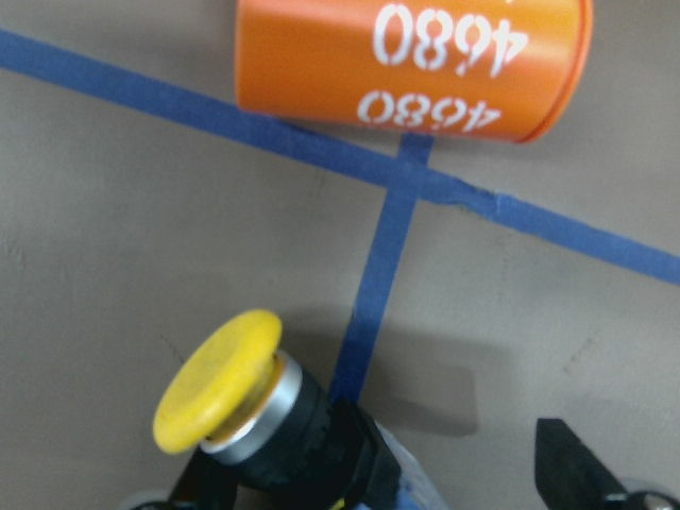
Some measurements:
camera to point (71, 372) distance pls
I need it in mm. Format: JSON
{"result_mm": 140}

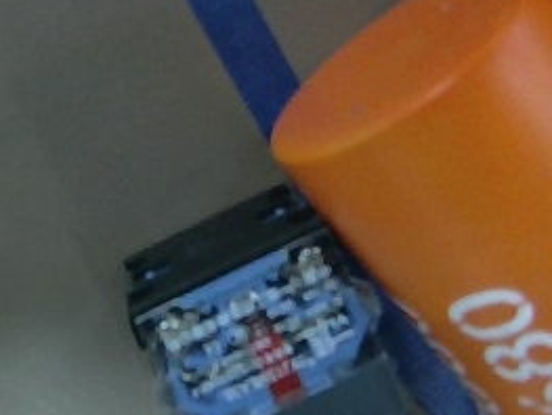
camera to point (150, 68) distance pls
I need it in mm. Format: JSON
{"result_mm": 166}

